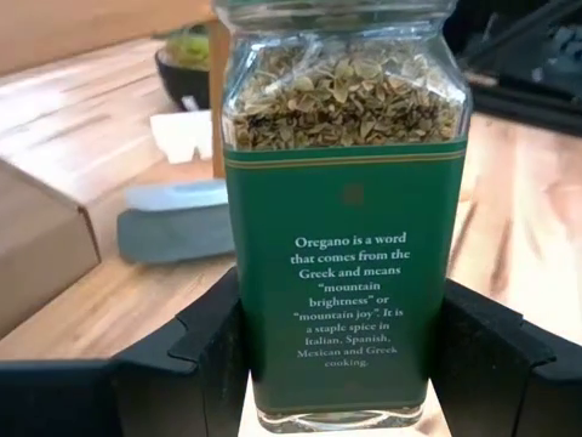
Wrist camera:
Has the oregano jar at <343, 206> got more than 10 cm of space between it and the camera? -> No.
Using depth, how far is pixel <524, 208> from pixel <564, 323>? Give it in cm. Round it. Reply in plain English. -> I'd say 14 cm.
Is pixel <564, 323> in front of pixel <143, 153>, as seen from the camera? -> Yes.
Checking: how far is pixel <524, 208> from my camera right now? Give it in cm. Round it. Reply in plain English. -> Somewhere near 36 cm.
Can you see whether pixel <508, 348> or pixel <141, 163> is farther from the camera? Reply in plain English. -> I think pixel <141, 163>.
Depth of pixel <261, 300> from the viewer? Give it in cm. Round it. Reply in plain English. -> Its depth is about 8 cm.
Any idea how far pixel <508, 348> is from the oregano jar at <343, 206>? Give it in cm. Round it. Reply in plain English. -> Straight line: 3 cm.
Give me the depth of pixel <33, 164>. Give it in cm. Round it. Reply in plain English. -> It's 36 cm away.
